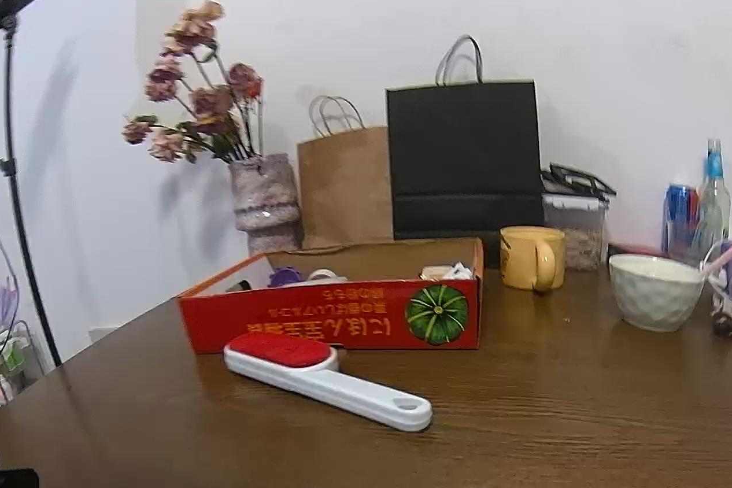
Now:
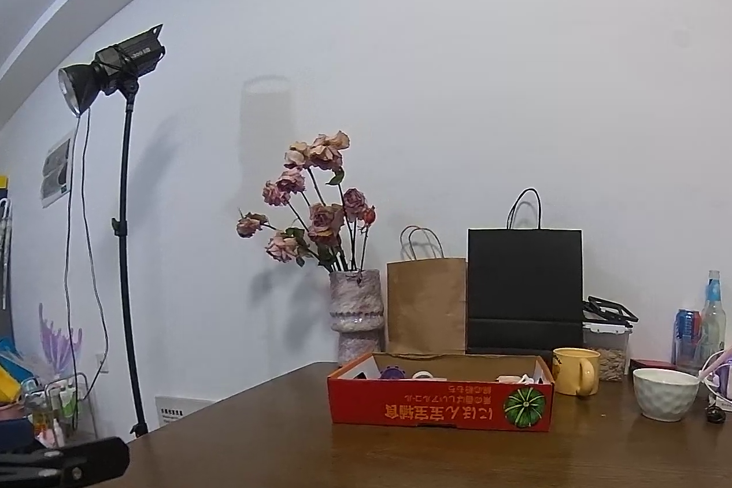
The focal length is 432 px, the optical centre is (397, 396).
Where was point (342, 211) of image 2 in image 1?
[228, 92]
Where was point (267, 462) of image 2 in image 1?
[94, 427]
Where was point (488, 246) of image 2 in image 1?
[412, 108]
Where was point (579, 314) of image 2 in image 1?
[537, 185]
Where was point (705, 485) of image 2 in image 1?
[719, 458]
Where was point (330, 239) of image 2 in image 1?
[217, 125]
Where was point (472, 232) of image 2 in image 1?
[391, 93]
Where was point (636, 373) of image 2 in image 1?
[615, 261]
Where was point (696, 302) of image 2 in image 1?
[692, 176]
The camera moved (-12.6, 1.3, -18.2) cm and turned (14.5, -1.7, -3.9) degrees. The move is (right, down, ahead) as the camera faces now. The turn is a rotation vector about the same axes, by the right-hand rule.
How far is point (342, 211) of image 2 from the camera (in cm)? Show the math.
In image 1: (228, 92)
Lens distortion: too large to triangulate
Estimated depth ≈ 88.7 cm
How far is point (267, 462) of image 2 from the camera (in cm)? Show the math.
In image 1: (94, 427)
Lens distortion: too large to triangulate
Estimated depth ≈ 51.7 cm
